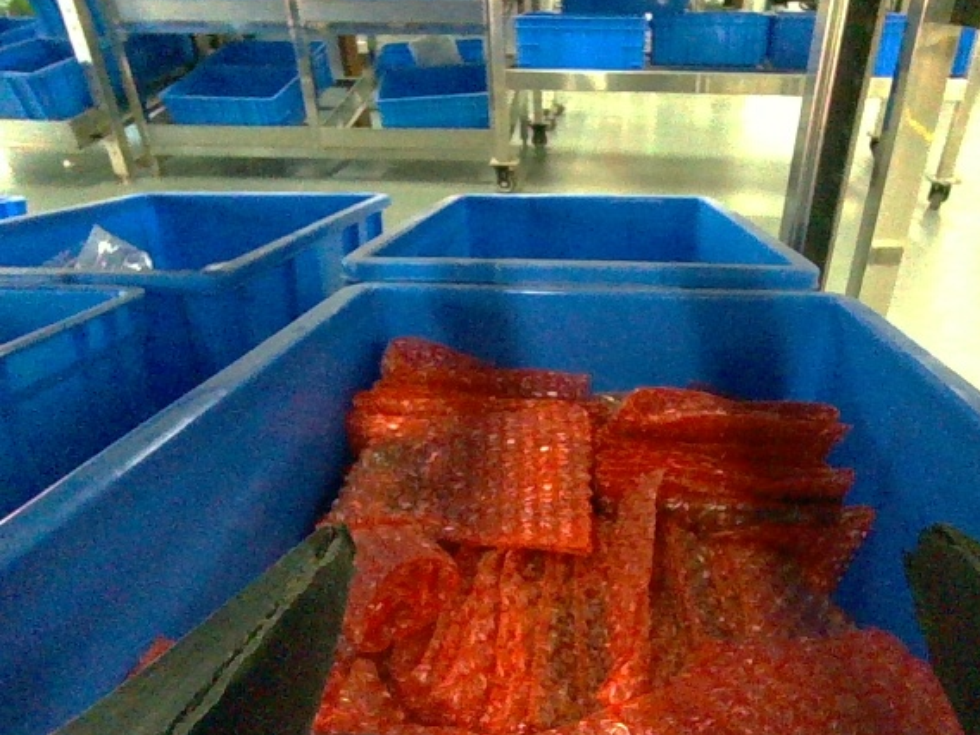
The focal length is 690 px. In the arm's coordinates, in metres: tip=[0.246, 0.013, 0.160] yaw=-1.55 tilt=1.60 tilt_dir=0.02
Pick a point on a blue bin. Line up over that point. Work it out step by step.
Blue bin: pixel (154, 494)
Where the gripper would land: below the image
Error right in the image ≈ -0.160 m
Error up in the image ≈ 0.120 m
Image right, in the arm's axes = (cos(yaw), sin(yaw)) = (cos(-1.55), sin(-1.55)) = (0.021, -1.000)
Image up, in the arm's axes = (-sin(yaw), cos(yaw)) = (1.000, 0.021)
Move = error right * image right + error up * image up = -0.160 * (0.021, -1.000) + 0.120 * (1.000, 0.021) = (0.117, 0.163) m
Target = tip + move = (0.246, 0.013) + (0.117, 0.163) = (0.363, 0.176) m
Length of the move = sqrt(0.117^2 + 0.163^2) = 0.201 m
Lined up before the move (within 0.02 m)? 0.201 >= 0.02, so no
